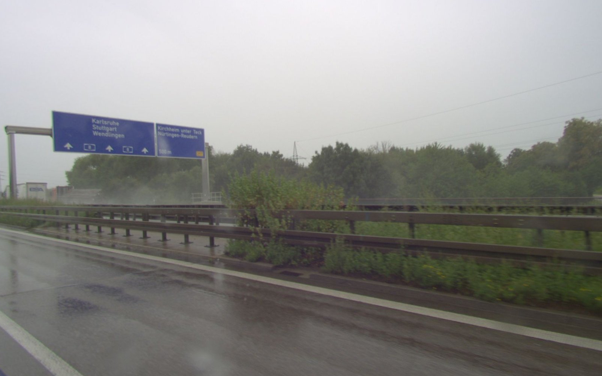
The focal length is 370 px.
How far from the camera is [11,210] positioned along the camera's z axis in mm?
24586

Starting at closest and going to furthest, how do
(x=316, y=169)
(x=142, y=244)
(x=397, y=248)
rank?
(x=397, y=248)
(x=142, y=244)
(x=316, y=169)

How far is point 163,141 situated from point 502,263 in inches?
1656

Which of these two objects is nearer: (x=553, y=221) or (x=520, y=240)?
(x=553, y=221)

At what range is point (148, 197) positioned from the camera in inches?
2367

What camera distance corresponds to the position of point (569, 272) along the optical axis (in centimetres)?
481

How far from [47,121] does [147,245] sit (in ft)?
98.9

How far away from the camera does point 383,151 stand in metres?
60.1

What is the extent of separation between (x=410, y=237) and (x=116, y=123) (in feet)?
128

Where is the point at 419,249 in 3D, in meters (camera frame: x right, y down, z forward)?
(1.98, 1.01, 6.27)

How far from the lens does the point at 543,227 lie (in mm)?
5336

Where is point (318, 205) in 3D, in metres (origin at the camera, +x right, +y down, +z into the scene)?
(0.42, 0.41, 8.96)

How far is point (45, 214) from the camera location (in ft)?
73.4

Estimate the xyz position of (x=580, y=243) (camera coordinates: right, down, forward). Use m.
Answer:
(4.10, 0.79, 5.55)

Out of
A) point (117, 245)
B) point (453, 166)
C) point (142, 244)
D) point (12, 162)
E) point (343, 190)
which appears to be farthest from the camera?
point (453, 166)

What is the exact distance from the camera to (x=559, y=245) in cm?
531

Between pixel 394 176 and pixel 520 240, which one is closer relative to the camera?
pixel 520 240

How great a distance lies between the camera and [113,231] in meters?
14.8

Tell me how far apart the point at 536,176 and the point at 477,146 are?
1371 cm

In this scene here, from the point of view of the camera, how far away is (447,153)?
159 ft

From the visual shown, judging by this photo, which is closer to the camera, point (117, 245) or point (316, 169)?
point (117, 245)

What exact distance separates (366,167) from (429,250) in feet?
154

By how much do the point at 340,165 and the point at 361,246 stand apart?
149ft
